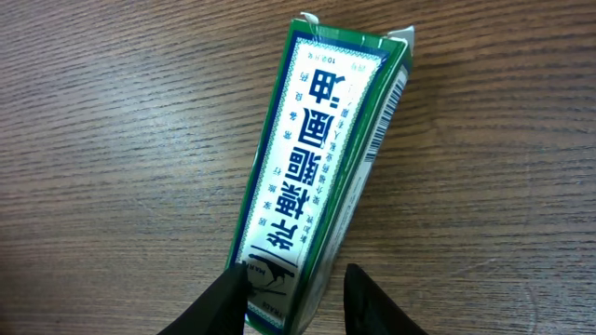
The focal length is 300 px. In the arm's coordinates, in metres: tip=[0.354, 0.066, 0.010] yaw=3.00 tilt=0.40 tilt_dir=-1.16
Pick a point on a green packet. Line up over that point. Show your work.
Green packet: at (345, 66)
Where the gripper would land: (294, 277)
Error right in the picture ≈ 0.015 m
Error up in the picture ≈ 0.062 m
Picture right, in the arm's axes = (cos(yaw), sin(yaw)) = (cos(3.00), sin(3.00)) = (-0.990, 0.141)
Picture up, in the arm's axes = (-sin(yaw), cos(yaw)) = (-0.141, -0.990)
Move = error right × picture right + error up × picture up = 0.015 × (-0.990, 0.141) + 0.062 × (-0.141, -0.990) = (-0.024, -0.059) m
New position = tip + move = (0.354, 0.066) + (-0.024, -0.059) = (0.330, 0.007) m
Length of the move = √((-0.024)² + (-0.059)²) = 0.064 m
Lined up before the move (within 0.02 m)? 0.064 ≥ 0.02, so no
